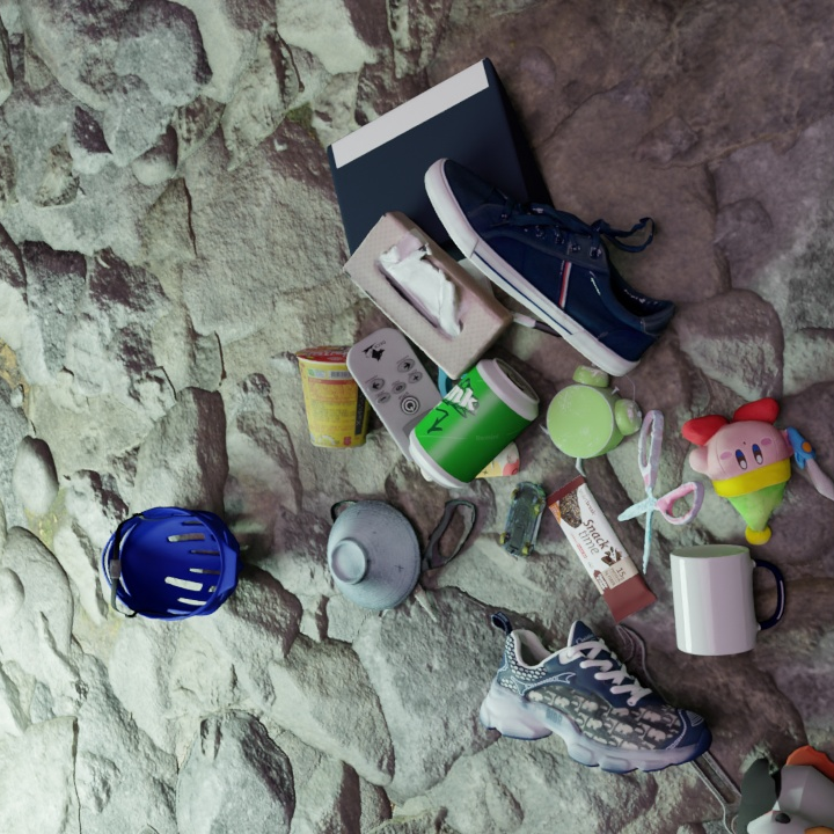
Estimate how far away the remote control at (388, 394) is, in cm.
122.8
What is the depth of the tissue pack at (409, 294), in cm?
115.4
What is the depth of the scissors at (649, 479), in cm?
108.9
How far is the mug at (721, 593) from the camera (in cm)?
107.4
